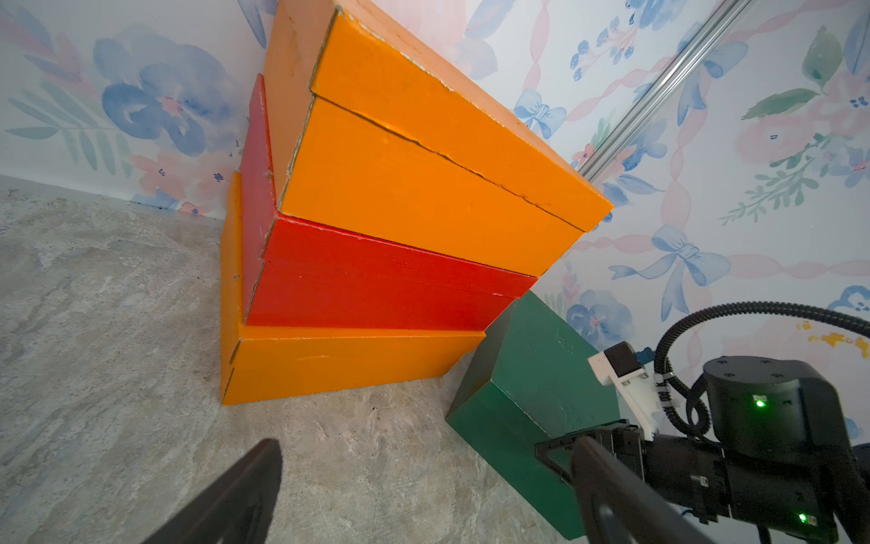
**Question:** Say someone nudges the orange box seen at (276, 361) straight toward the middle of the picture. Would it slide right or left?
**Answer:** Right

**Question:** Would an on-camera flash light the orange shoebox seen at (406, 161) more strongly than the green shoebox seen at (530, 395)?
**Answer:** Yes

